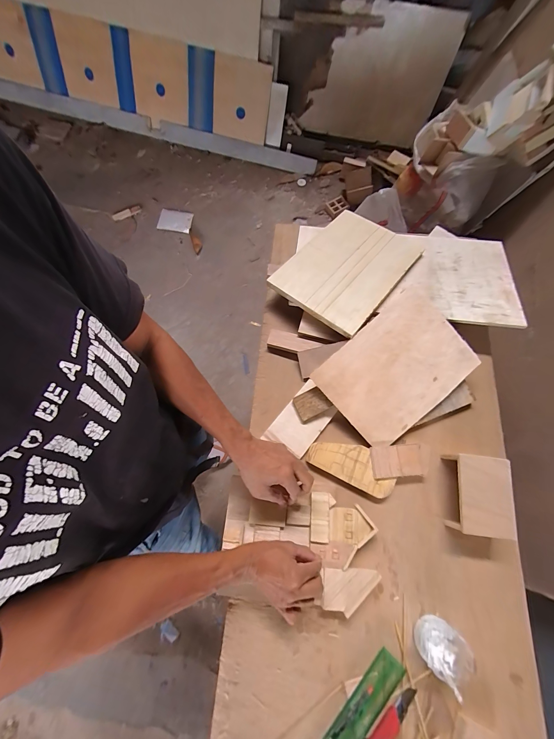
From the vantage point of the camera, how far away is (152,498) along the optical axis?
385 mm

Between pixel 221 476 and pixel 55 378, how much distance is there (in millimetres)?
1172

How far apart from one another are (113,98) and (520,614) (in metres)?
2.756

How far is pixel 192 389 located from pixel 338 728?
0.571 metres

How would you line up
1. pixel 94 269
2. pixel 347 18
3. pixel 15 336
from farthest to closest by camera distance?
pixel 347 18, pixel 94 269, pixel 15 336

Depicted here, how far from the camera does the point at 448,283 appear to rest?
61.8 centimetres

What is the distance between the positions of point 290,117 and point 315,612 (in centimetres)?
228.8

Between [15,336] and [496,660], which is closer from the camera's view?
[15,336]

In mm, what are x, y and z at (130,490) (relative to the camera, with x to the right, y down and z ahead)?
(-184, 152, 345)

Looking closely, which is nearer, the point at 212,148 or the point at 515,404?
the point at 515,404

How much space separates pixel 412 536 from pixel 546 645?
550mm

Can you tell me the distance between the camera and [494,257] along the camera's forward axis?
0.654 meters

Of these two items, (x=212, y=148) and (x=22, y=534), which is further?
(x=212, y=148)

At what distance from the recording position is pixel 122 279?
0.338 meters

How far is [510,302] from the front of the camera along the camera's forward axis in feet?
1.934

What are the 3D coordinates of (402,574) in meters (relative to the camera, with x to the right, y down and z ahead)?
(0.228, 0.373, 0.500)

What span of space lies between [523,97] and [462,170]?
0.195 meters

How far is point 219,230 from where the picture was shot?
64.48 inches

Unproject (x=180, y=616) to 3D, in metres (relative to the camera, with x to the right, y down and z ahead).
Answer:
(-0.394, 1.008, 1.122)

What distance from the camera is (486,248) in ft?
2.191

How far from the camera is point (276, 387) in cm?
60.9

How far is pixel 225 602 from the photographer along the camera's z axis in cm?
114.4

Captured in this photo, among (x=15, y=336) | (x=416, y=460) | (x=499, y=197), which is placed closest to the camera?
(x=15, y=336)
